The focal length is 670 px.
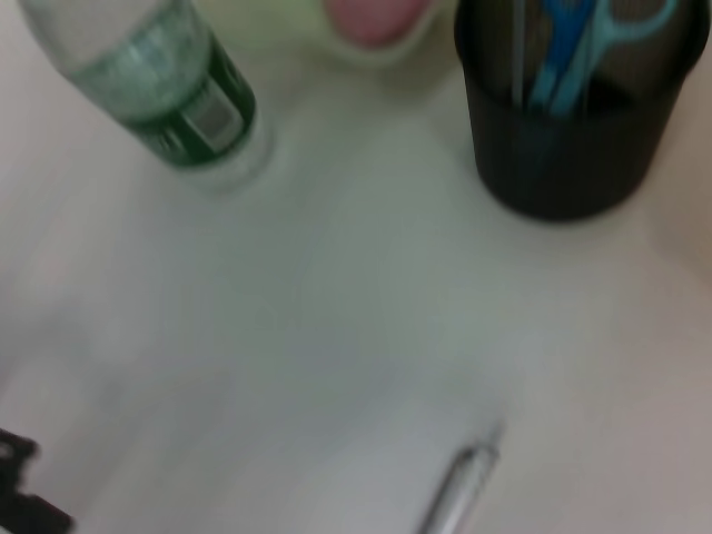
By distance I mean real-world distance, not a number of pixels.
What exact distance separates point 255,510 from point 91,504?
7.9 cm

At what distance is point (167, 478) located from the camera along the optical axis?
0.31m

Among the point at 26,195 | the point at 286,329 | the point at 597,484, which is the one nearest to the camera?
the point at 597,484

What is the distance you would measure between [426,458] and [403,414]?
21mm

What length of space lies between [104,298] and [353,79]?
16.8 centimetres

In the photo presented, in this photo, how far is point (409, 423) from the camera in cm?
29.0

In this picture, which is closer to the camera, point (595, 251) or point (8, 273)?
point (595, 251)

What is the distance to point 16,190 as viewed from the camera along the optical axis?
373 millimetres

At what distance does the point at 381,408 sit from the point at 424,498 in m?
0.04

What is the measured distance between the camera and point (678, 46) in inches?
9.37

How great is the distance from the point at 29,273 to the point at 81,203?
4.5 cm

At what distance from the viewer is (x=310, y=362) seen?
1.008ft

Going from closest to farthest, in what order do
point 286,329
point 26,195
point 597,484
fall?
point 597,484 → point 286,329 → point 26,195

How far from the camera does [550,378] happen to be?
0.28 meters

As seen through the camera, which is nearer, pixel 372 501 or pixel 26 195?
pixel 372 501

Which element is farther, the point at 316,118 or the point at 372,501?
the point at 316,118

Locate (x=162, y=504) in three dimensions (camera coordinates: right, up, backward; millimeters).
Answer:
(-89, -105, -303)

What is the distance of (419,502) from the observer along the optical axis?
27.8 centimetres

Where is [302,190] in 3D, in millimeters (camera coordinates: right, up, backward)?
(-31, 39, -334)

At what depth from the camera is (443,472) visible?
0.28m

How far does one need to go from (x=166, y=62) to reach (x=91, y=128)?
0.13 metres

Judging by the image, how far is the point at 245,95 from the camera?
0.32 m

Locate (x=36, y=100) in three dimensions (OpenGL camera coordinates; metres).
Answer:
(-0.189, 0.097, -0.392)
